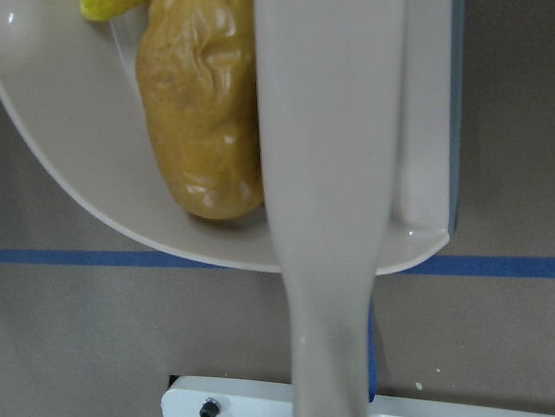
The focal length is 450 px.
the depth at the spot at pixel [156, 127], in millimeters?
Estimated at 165 mm.

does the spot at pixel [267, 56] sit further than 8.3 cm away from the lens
Yes.

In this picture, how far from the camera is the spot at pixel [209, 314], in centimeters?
Roughly 26.5 cm.

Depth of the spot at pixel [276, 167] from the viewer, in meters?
That's 0.110 m.

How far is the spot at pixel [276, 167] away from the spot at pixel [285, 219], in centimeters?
Close to 1.3 cm.

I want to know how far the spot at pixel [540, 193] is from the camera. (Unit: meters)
Depth: 0.181 m.

